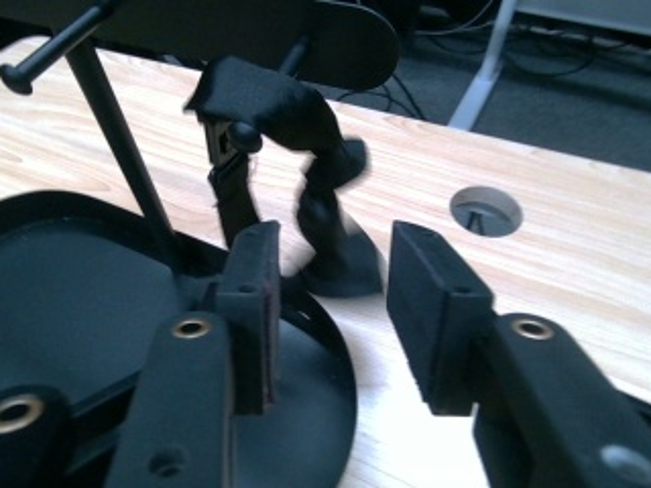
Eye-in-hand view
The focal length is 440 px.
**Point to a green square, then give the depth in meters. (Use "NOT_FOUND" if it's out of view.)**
NOT_FOUND

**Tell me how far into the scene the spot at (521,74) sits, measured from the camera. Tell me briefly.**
1.584 m or so.

